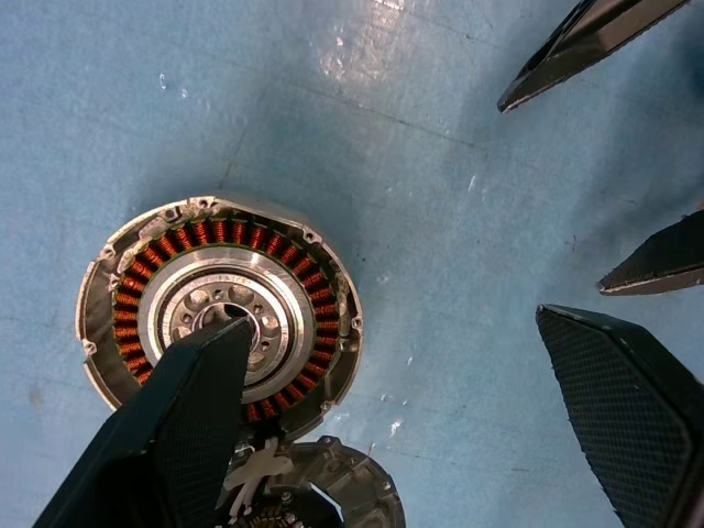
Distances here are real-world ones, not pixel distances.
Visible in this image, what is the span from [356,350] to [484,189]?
79 millimetres

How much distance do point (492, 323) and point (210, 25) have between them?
155mm

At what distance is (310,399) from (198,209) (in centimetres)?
7.0

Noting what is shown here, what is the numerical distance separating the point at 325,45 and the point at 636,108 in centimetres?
11.8

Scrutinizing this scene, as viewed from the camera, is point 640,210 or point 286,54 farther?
point 640,210

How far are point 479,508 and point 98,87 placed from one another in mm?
248

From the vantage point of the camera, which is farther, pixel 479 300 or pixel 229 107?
pixel 479 300

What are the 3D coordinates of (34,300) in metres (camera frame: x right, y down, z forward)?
(-0.117, 0.011, 0.159)

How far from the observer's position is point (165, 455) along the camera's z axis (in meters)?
0.062

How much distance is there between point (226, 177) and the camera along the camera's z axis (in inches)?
6.14

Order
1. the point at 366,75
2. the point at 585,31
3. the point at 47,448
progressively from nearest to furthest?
the point at 585,31, the point at 366,75, the point at 47,448

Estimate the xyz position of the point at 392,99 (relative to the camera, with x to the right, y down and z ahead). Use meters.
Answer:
(0.014, -0.060, 0.152)

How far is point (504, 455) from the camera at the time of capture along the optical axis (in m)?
0.209

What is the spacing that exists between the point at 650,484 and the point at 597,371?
0.77 inches

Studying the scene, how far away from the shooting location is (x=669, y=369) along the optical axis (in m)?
0.069

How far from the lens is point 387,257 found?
0.172 metres

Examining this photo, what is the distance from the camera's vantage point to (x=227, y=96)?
14.7 cm

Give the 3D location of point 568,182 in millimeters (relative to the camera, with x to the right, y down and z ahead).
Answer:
(85, -35, 168)

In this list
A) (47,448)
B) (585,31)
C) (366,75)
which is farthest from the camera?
(47,448)

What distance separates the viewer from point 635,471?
7.0cm

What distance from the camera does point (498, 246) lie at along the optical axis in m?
0.175

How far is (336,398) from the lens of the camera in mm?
141

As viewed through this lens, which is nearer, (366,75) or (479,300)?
(366,75)
